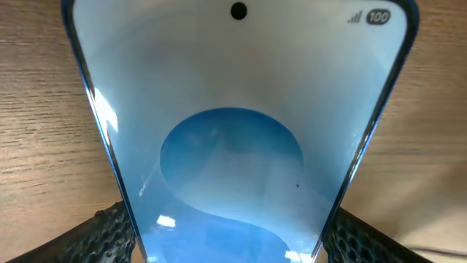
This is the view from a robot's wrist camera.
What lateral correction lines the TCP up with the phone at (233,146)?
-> 0.001 m right
